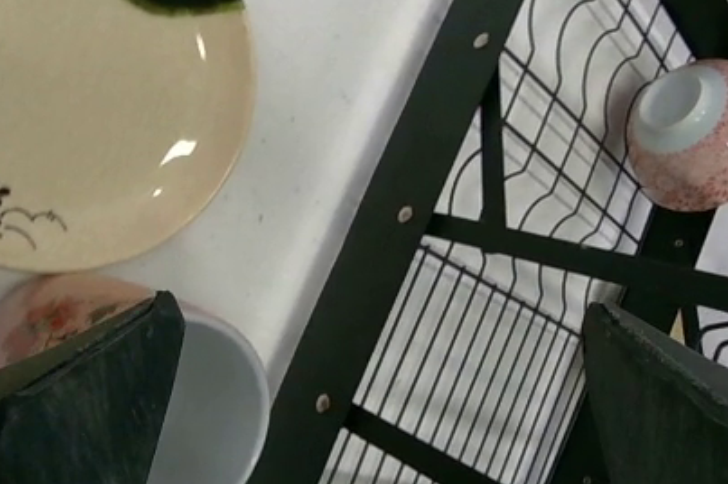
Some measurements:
Which way the mug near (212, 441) moves to reach the small pink-patterned bowl near (709, 125), left or right in the image: right.
In distance from the camera, the small pink-patterned bowl near (709, 125) compared with the cream plate near (42, 60) is farther.
Relative to the mug near (212, 441), the cream plate near (42, 60) is, in the camera's directions, 6.8 cm left, 13.7 cm up and 1.7 cm forward.
